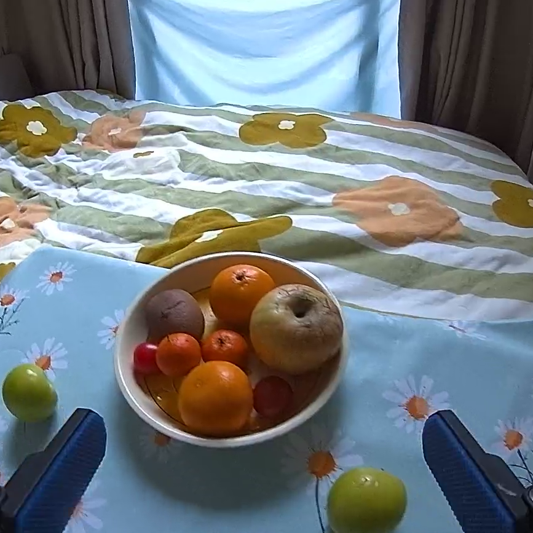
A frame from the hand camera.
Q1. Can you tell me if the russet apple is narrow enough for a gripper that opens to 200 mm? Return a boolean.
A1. true

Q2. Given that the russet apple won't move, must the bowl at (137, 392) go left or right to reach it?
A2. right

